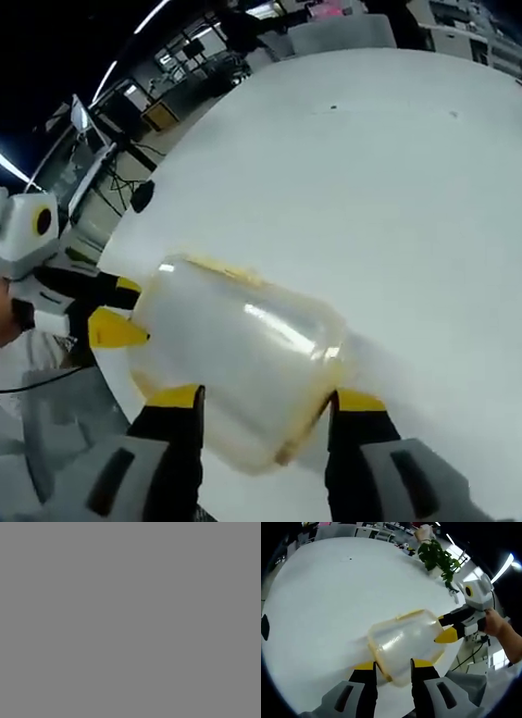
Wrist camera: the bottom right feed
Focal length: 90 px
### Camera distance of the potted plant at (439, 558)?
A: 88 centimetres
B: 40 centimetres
B

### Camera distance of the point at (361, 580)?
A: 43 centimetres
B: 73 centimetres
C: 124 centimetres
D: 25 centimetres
D

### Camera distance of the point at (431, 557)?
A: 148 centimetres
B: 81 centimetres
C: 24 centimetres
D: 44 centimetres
D

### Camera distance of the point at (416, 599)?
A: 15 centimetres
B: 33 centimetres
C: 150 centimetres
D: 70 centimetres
B

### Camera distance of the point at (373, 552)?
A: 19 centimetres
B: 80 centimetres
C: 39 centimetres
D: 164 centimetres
C

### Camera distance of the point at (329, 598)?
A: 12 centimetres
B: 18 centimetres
B

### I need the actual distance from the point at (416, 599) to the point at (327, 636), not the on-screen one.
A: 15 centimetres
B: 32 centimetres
B

